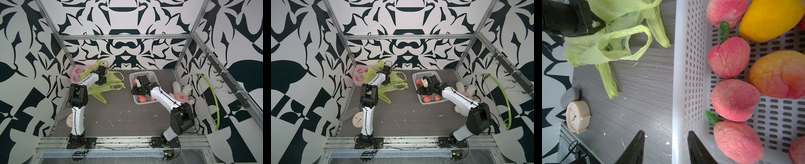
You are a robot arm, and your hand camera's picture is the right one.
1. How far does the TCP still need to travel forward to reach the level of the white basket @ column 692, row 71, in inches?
3.4 inches
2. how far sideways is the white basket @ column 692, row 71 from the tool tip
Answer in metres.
right: 0.041 metres
